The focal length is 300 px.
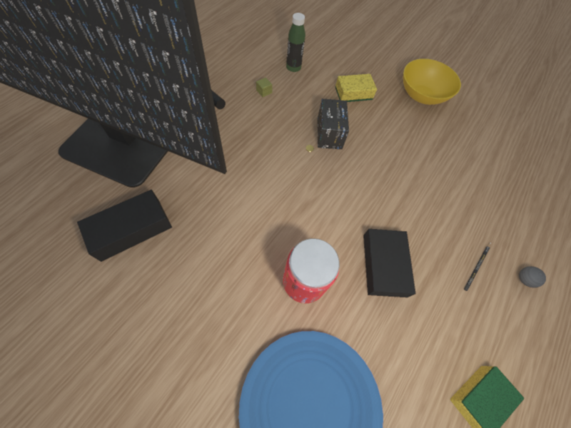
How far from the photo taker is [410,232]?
0.657 meters

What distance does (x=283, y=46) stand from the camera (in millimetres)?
907

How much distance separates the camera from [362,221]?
66.1 centimetres

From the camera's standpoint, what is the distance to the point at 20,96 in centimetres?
75.2

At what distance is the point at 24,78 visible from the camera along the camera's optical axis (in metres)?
0.606

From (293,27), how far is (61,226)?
706 millimetres

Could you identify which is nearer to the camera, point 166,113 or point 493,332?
point 166,113

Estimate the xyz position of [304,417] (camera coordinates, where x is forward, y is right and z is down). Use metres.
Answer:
(0.490, 0.031, 0.334)

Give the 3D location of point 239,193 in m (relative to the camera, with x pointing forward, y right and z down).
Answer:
(0.671, -0.103, -0.046)

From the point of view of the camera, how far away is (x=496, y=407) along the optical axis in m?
0.482

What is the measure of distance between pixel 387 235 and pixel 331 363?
0.266m

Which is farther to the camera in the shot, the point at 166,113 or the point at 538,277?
the point at 538,277

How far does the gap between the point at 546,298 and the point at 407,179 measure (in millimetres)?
367

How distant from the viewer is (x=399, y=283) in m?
0.564

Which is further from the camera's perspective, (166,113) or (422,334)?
(422,334)

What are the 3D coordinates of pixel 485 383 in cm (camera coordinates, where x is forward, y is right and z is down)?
(49.7, 33.3, 28.2)

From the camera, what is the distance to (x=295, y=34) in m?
0.765

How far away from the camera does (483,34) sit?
100.2 centimetres

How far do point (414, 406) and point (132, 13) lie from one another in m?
0.713

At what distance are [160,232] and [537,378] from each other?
76.4 centimetres

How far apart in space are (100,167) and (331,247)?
542 mm
